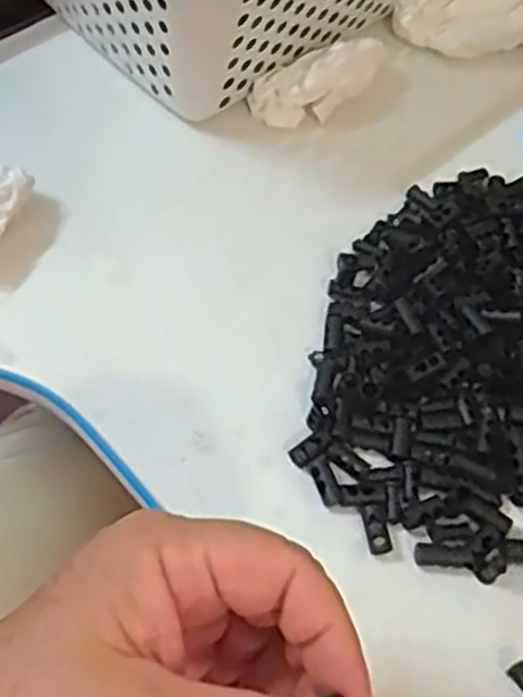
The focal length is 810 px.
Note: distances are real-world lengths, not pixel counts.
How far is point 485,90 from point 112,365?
0.943 ft

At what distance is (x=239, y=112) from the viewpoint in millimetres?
450

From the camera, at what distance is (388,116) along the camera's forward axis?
468 mm

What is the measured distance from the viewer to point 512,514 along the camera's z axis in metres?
0.35

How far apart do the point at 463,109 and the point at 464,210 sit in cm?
9.7

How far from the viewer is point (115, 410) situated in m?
0.36

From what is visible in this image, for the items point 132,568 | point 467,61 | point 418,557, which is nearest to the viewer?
point 132,568

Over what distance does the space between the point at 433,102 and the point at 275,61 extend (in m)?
0.10

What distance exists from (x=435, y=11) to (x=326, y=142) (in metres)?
0.13

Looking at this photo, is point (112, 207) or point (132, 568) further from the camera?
point (112, 207)

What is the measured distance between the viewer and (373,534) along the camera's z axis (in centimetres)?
34.4

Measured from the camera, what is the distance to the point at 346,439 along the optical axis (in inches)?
14.12

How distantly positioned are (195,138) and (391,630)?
0.26 m

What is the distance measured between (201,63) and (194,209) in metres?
0.08

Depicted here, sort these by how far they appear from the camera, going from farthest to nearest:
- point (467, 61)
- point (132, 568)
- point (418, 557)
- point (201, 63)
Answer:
1. point (467, 61)
2. point (201, 63)
3. point (418, 557)
4. point (132, 568)

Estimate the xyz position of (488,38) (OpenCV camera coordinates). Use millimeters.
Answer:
(142, -193, 501)

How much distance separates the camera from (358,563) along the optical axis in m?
0.34

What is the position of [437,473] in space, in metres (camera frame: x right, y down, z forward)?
(0.072, 0.050, 0.353)

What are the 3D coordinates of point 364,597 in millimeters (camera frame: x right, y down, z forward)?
(39, 94, 332)

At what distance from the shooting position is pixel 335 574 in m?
0.34

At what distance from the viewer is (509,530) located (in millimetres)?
348

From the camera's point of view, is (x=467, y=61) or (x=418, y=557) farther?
(x=467, y=61)
